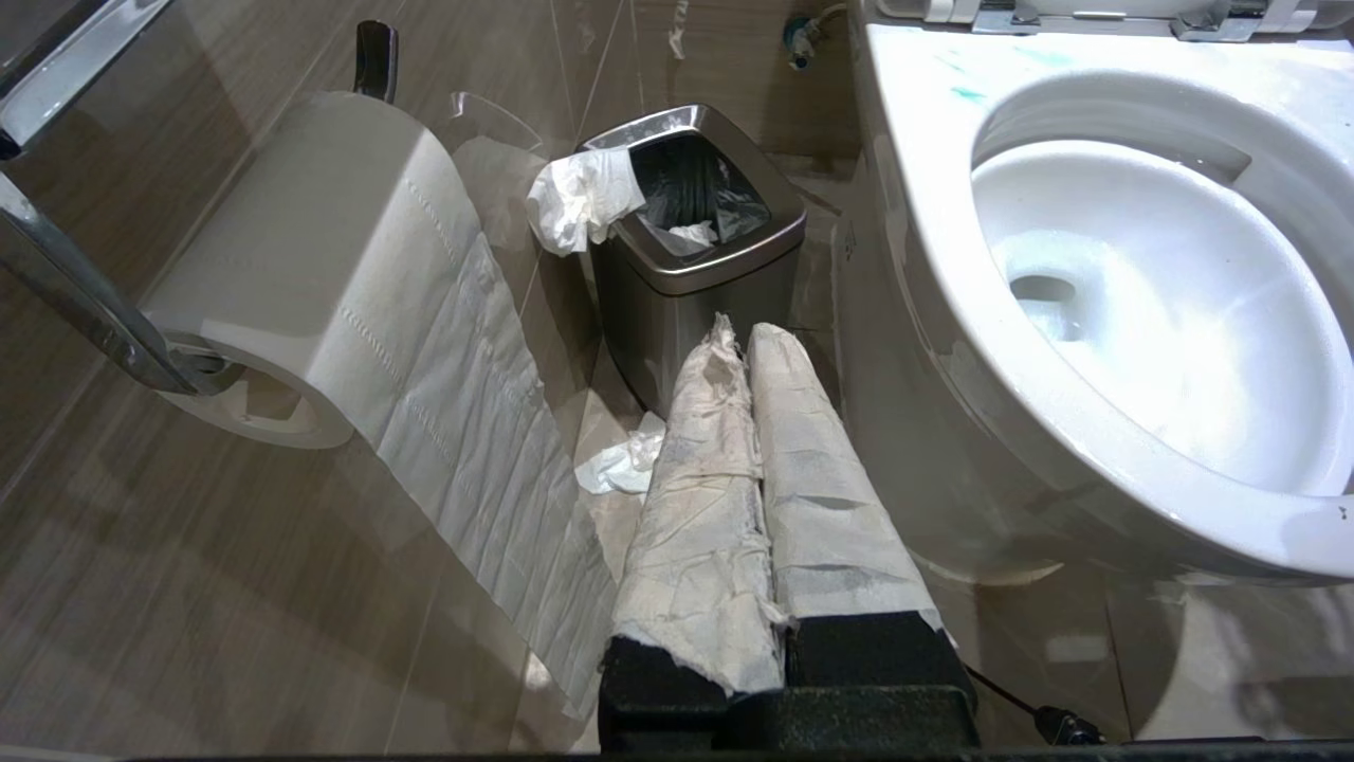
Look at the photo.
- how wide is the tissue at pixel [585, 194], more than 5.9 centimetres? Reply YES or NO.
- YES.
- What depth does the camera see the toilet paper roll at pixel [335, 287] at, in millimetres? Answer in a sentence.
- From where the picture was taken, the toilet paper roll at pixel [335, 287] is about 195 millimetres away.
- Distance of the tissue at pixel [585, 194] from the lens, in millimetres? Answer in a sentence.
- The tissue at pixel [585, 194] is at a depth of 658 millimetres.
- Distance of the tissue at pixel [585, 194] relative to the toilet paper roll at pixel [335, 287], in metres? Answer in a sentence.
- The vector from the toilet paper roll at pixel [335, 287] to the tissue at pixel [585, 194] has a length of 0.489 metres.
